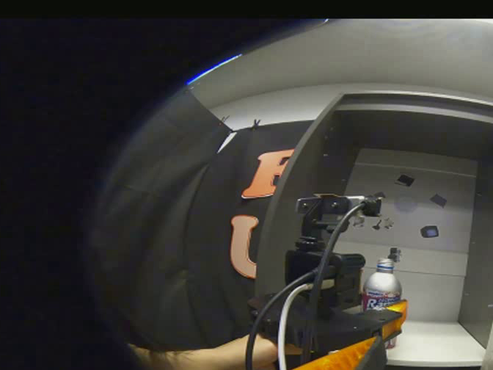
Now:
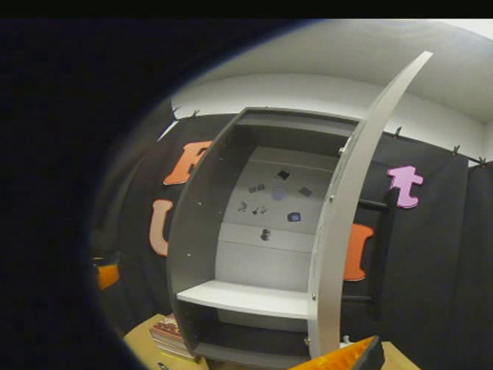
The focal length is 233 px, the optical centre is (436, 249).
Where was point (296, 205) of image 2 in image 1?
[430, 217]
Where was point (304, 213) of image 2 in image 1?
[443, 226]
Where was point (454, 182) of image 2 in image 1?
out of view
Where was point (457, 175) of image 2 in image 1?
out of view
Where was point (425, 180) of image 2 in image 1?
out of view
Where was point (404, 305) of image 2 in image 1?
out of view
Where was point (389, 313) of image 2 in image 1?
out of view
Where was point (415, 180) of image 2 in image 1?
out of view
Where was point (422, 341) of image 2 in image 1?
out of view
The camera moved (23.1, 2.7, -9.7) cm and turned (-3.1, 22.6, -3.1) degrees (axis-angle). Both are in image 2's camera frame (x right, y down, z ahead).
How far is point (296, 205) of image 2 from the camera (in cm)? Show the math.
In image 1: (430, 217)
Lens distortion: too large to triangulate
Estimated depth ≈ 70.7 cm
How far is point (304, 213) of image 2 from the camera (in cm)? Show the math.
In image 1: (443, 226)
Lens distortion: too large to triangulate
Estimated depth ≈ 72.5 cm
